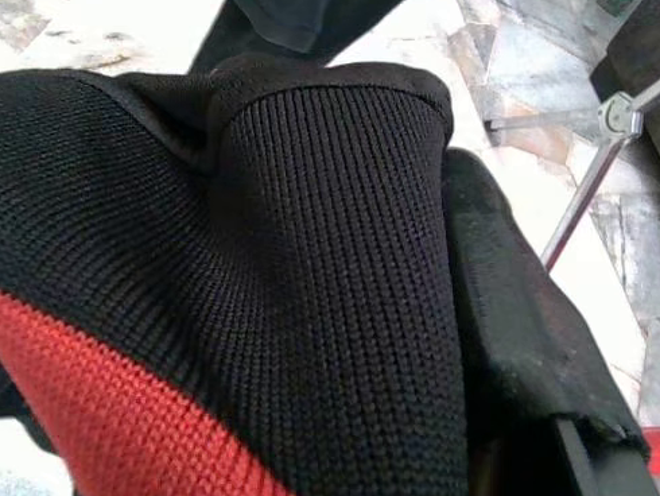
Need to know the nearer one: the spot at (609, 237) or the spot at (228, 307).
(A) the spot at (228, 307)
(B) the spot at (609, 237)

A

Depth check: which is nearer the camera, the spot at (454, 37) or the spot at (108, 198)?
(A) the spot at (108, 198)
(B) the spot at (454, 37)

A

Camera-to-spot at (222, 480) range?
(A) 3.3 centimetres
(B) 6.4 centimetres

B

